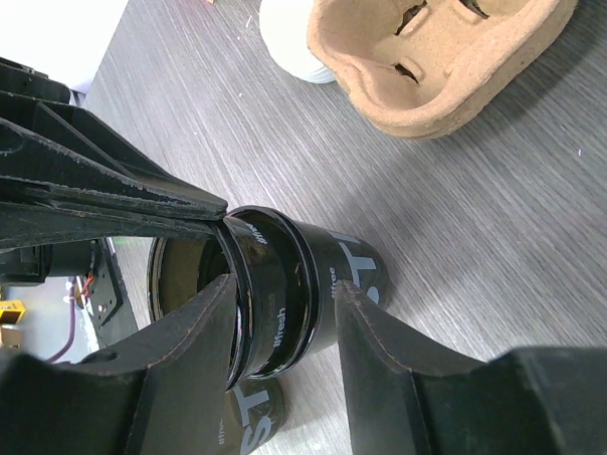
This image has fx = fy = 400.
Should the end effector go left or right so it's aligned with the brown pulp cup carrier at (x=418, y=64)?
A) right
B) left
A
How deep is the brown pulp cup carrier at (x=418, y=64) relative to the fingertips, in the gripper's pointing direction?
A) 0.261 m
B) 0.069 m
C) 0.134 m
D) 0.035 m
C
